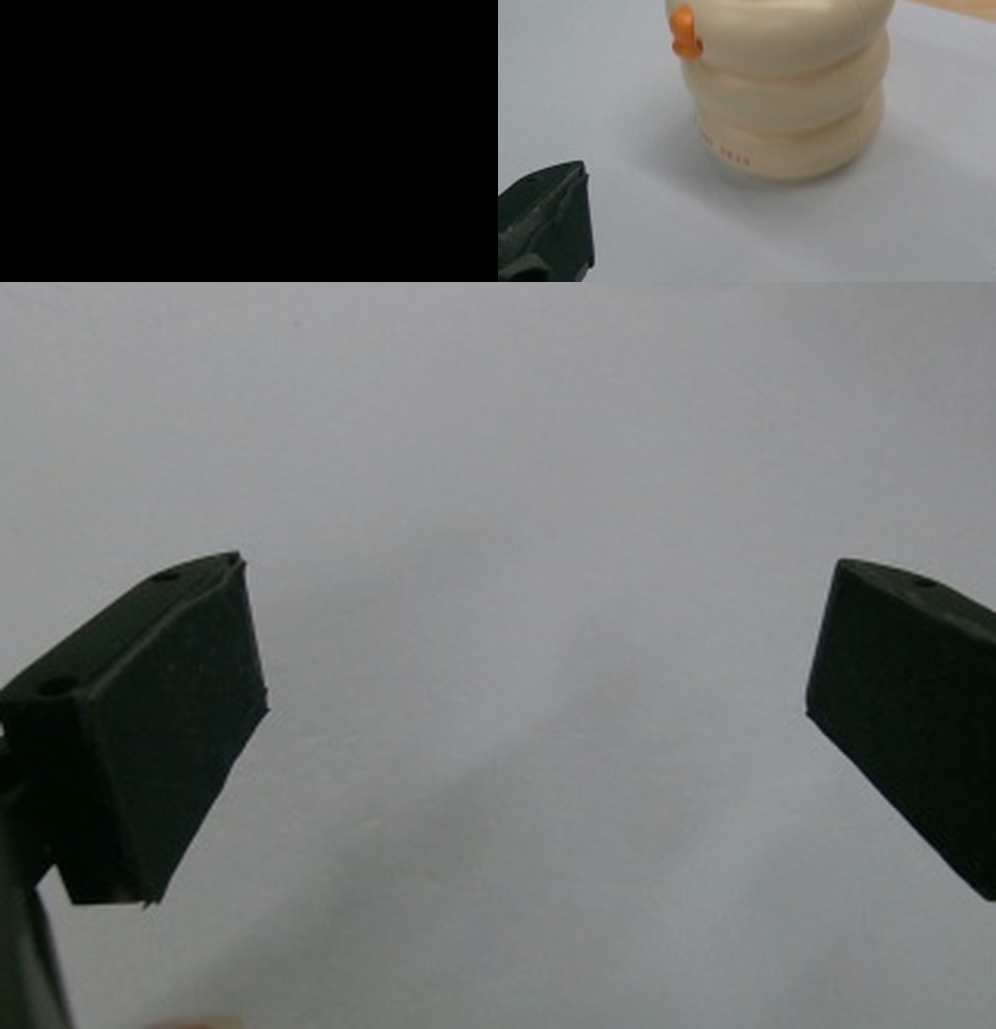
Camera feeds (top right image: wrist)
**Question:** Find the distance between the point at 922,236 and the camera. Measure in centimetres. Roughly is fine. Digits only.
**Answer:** 21

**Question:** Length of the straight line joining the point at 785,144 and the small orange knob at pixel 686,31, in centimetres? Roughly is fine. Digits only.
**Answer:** 7

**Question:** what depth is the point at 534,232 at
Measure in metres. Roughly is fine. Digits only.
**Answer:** 0.07

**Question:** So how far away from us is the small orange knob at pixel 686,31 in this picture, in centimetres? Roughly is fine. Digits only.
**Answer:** 20

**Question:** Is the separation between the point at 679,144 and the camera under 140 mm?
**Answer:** no

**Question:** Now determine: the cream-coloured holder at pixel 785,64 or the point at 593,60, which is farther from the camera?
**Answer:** point at 593,60

